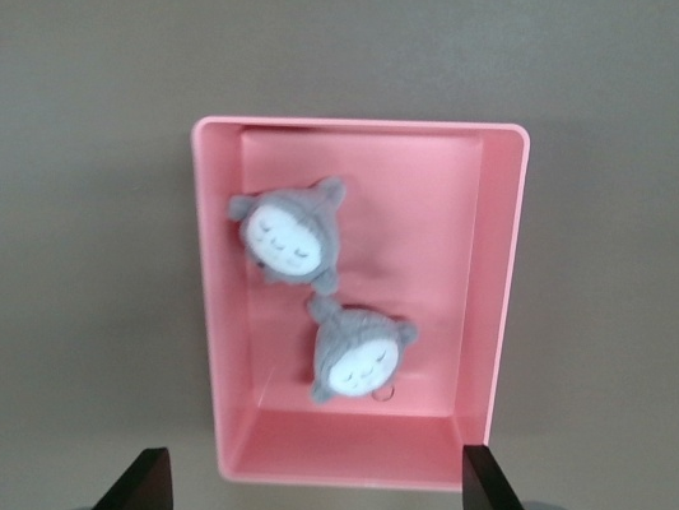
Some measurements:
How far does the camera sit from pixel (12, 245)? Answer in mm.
495 mm.
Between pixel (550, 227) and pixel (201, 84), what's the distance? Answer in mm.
344 mm.
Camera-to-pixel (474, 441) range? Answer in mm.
447 mm.
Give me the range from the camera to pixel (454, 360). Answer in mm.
506 mm.
